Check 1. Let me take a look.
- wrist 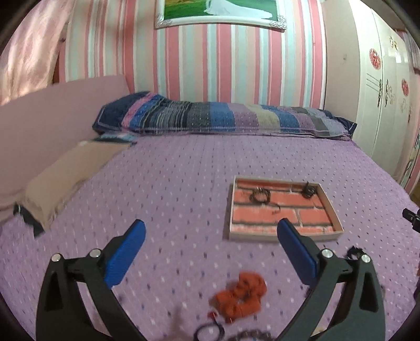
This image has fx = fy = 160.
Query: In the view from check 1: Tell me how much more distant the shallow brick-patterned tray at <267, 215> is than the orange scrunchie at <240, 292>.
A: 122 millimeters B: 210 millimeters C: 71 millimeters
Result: B: 210 millimeters
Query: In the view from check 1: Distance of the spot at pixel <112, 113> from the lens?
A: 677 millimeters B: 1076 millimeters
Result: B: 1076 millimeters
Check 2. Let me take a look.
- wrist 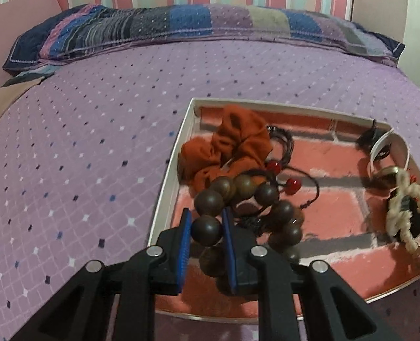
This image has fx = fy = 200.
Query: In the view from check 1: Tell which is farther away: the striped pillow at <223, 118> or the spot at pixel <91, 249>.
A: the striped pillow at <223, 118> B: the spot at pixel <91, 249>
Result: A: the striped pillow at <223, 118>
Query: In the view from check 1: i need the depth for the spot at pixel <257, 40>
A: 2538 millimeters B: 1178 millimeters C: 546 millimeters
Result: B: 1178 millimeters
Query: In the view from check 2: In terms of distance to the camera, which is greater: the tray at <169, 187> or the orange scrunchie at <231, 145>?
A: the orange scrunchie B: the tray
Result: A: the orange scrunchie
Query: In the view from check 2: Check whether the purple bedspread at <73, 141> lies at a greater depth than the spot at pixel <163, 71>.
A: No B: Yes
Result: A: No
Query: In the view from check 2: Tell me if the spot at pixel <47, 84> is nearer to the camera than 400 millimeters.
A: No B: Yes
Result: A: No
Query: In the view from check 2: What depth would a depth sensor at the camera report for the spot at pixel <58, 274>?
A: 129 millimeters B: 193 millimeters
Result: A: 129 millimeters
